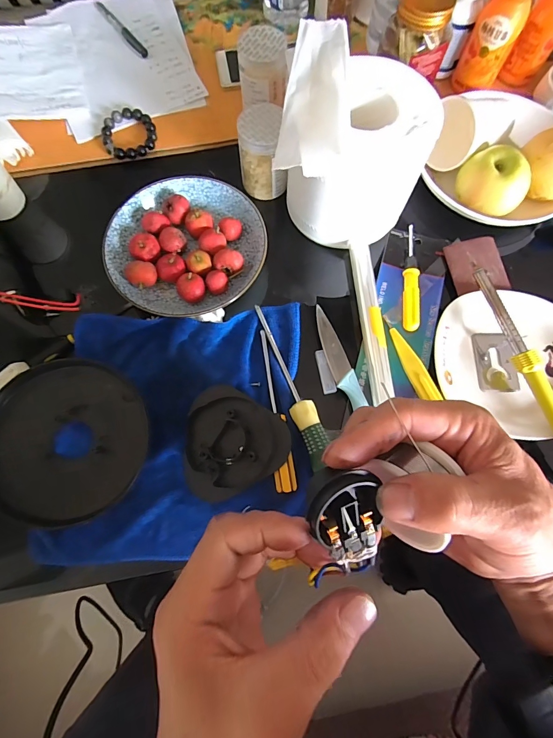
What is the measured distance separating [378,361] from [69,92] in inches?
21.22

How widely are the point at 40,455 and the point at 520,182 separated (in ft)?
1.91

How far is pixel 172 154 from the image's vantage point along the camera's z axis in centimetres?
46.7

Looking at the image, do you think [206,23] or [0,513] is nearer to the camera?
[0,513]

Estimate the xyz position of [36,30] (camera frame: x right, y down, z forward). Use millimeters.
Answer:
(-344, -485, 507)

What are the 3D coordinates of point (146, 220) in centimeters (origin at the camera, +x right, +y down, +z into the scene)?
(-14.6, -16.7, 39.7)

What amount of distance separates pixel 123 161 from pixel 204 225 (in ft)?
0.56

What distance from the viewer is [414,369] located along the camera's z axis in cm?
37.5

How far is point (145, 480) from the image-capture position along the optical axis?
349mm

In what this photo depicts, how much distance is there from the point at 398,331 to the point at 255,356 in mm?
164

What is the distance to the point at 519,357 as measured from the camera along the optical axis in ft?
1.16

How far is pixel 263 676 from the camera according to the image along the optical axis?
5.57 inches

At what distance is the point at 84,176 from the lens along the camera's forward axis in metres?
0.47

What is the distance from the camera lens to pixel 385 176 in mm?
361

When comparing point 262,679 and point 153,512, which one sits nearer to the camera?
point 262,679

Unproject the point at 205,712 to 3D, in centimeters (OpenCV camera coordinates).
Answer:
(-2.9, 13.9, 14.3)

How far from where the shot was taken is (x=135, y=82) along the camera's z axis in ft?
1.61

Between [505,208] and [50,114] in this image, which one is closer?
[505,208]

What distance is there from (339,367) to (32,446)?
0.32 metres

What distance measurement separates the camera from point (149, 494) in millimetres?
347

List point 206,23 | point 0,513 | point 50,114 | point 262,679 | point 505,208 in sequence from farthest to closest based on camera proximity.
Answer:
1. point 206,23
2. point 50,114
3. point 505,208
4. point 0,513
5. point 262,679

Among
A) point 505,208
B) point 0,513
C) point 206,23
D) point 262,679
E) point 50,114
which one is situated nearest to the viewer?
point 262,679

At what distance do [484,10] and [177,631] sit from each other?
2.154 feet
